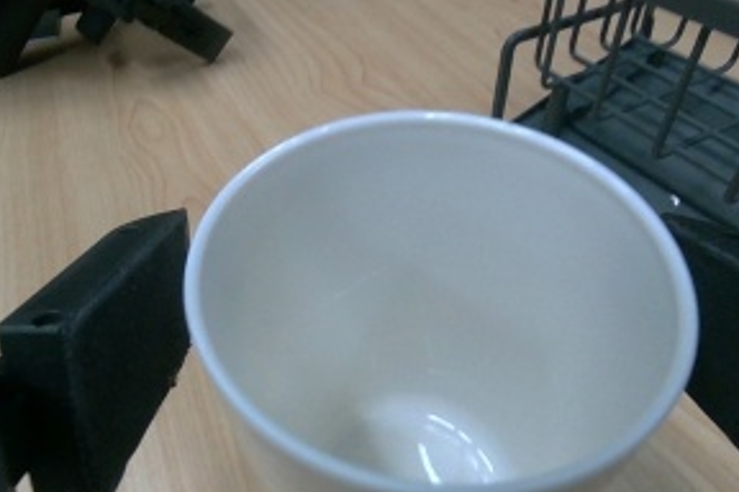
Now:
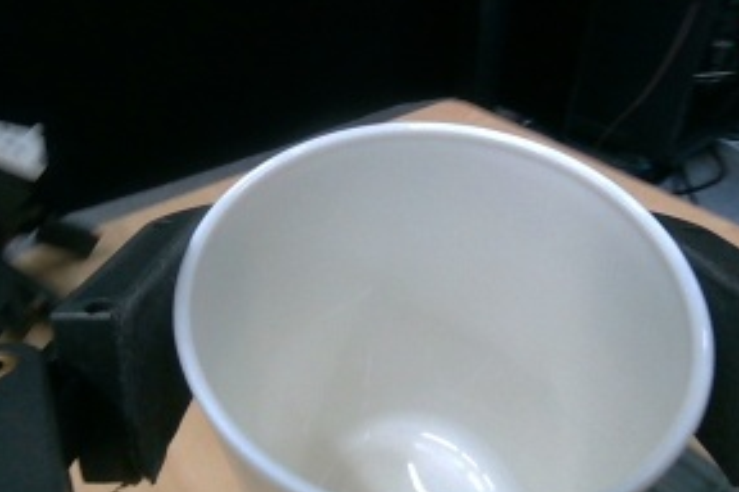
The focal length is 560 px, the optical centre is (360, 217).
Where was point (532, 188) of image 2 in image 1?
moved
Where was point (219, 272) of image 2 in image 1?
moved
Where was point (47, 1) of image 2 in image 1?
out of view
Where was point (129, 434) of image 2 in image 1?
on the gripper
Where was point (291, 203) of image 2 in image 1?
moved
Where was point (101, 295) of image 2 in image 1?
on the gripper
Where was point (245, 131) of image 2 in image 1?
out of view
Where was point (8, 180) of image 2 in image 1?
out of view
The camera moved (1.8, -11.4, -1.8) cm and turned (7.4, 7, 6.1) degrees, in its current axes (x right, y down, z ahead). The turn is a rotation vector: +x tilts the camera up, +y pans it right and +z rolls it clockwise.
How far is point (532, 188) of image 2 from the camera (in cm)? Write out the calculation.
In image 1: it moved, so can't triangulate
Depth: about 9.9 cm
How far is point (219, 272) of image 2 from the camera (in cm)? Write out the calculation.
In image 1: it moved, so can't triangulate
Depth: about 8.6 cm
